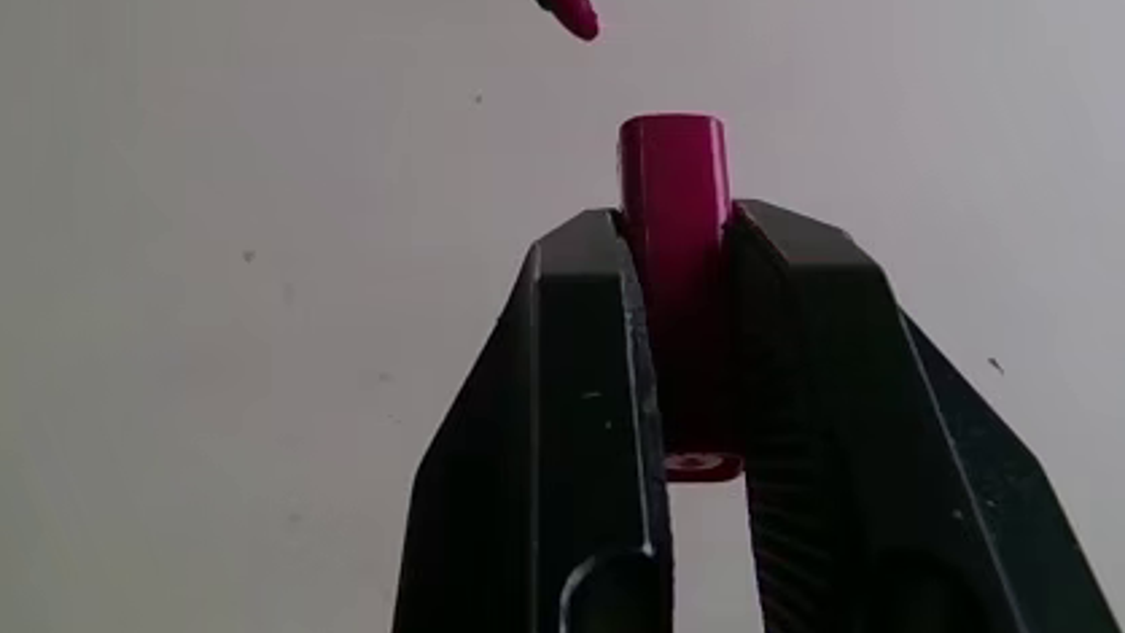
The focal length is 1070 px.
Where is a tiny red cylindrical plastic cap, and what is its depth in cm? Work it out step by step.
Location: (674, 197)
Edge pixels: (672, 113), (694, 481)
Span in pixels = sqrt((694 - 672)^2 + (481 - 113)^2) = 369 px
Real span ≈ 3.4 cm
Distance from the camera = focal length * real span / span in pixels = 1070 * 3.4 / 369 = 9.9 cm
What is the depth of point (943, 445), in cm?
6.4
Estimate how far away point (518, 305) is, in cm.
7.8
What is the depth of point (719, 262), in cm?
9.3
